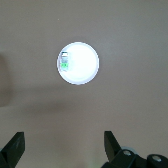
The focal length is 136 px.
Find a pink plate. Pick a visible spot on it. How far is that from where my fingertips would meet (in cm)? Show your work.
Where the fingertips would meet: at (64, 133), depth ≈ 16.4 cm
Pink plate: at (85, 67), depth ≈ 60.8 cm
Forward = object depth - fingertip depth = 60.8 - 16.4 = 44.4 cm
Right of the fingertips ≈ 6.3 cm
Down from the fingertips ≈ -13.8 cm
Distance = sqrt(forward^2 + right^2 + down^2) = sqrt(44.4^2 + 6.3^2 + (-13.8)^2) = 46.9 cm
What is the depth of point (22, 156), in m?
0.683
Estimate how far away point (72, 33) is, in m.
0.593
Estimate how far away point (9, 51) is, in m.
0.609
